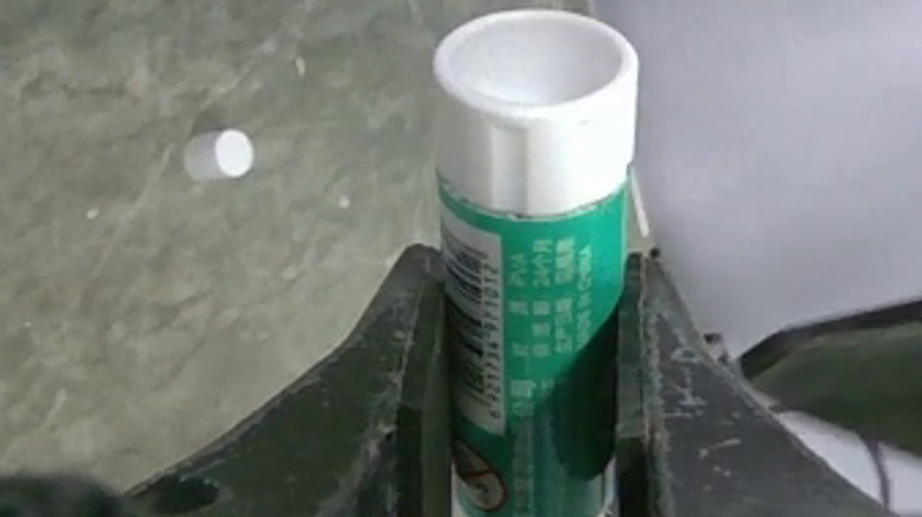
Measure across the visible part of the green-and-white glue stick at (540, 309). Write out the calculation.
True size: about 1.7 cm
Endpoints: (450, 309), (614, 309)
Size in the image = 614 - 450 = 164 px
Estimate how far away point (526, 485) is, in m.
0.129
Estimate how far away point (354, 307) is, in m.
0.563
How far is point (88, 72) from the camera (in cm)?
45.6
